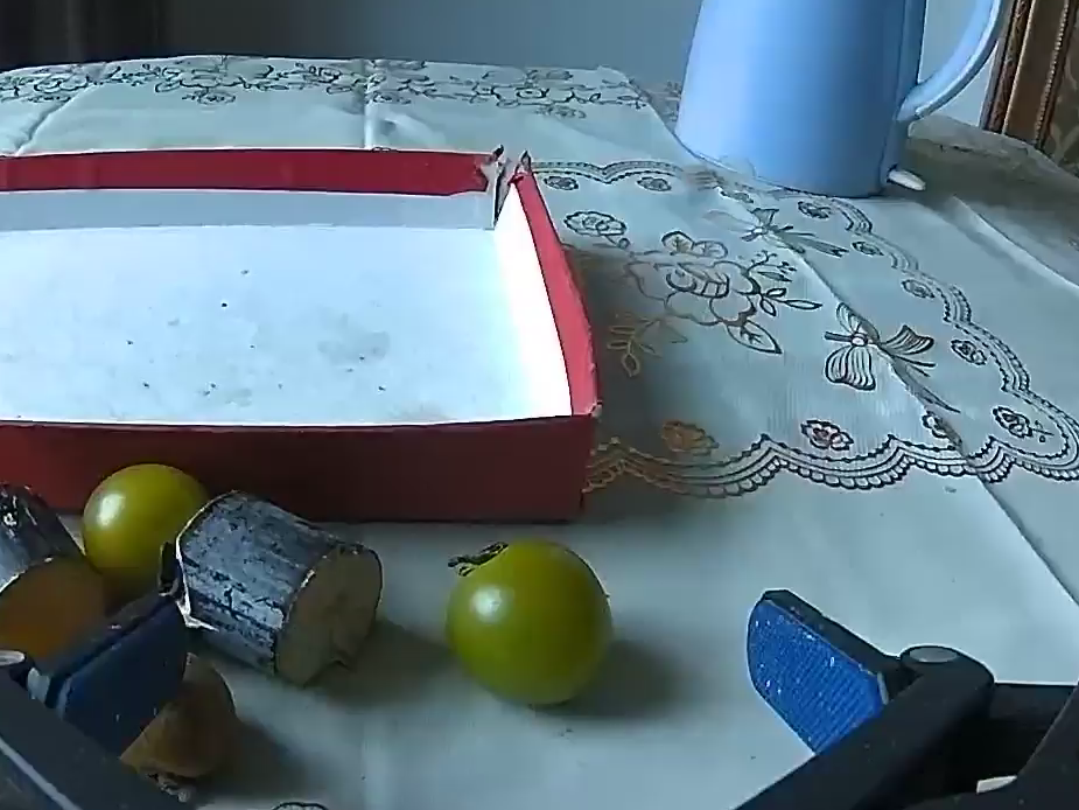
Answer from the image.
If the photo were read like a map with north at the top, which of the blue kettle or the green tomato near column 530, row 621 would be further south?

the green tomato

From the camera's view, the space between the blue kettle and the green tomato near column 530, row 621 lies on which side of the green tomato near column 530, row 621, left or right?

right

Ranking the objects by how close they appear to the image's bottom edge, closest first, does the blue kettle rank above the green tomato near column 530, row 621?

no

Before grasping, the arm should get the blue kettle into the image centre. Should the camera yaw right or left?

right

